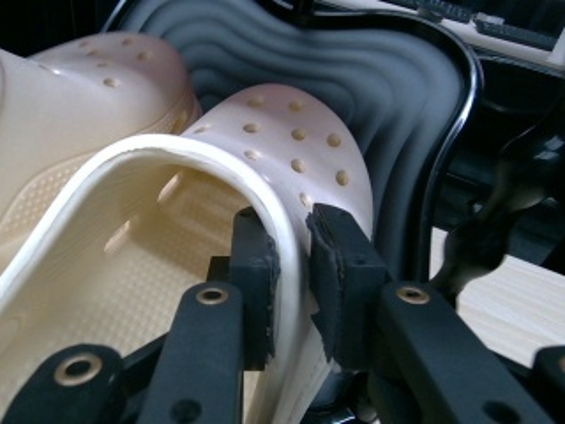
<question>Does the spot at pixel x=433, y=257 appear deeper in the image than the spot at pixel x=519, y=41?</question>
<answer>No</answer>
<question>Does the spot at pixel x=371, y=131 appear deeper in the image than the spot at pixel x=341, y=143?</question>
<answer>Yes</answer>
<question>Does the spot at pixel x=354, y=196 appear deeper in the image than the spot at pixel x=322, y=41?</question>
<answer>No</answer>
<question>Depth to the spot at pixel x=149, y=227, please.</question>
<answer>About 180 millimetres</answer>
